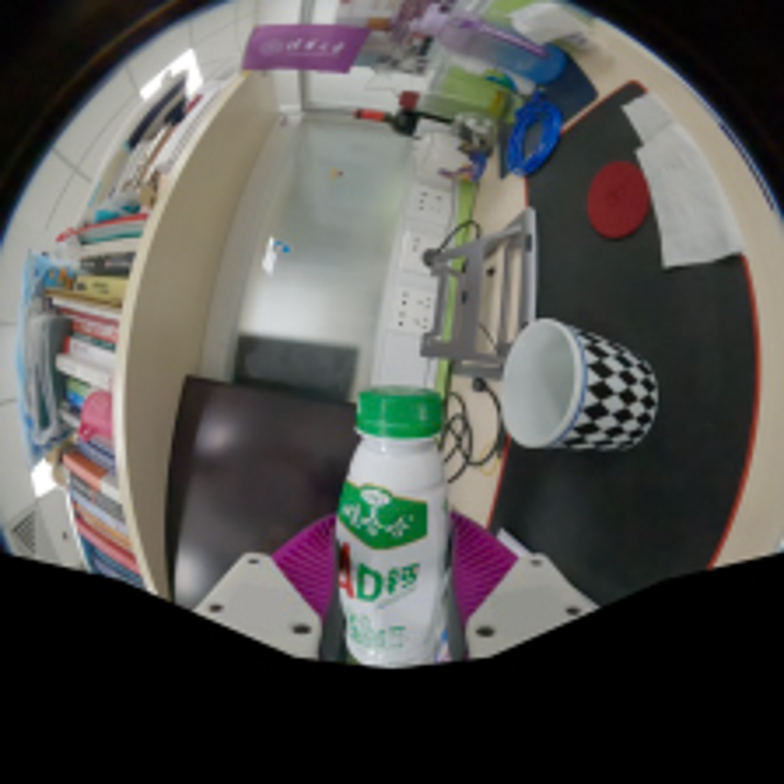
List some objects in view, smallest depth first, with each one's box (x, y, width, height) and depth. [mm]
checkered cup: [500, 318, 158, 134]; 191 mm
white power strip: [371, 178, 87, 210]; 526 mm

